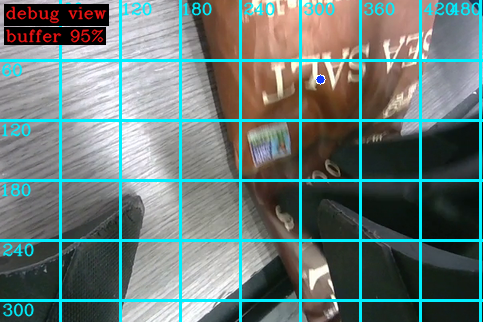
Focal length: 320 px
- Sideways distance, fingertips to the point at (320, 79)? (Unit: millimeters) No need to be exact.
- right by 47 millimetres
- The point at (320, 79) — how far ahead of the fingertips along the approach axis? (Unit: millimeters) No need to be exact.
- approximately 64 millimetres
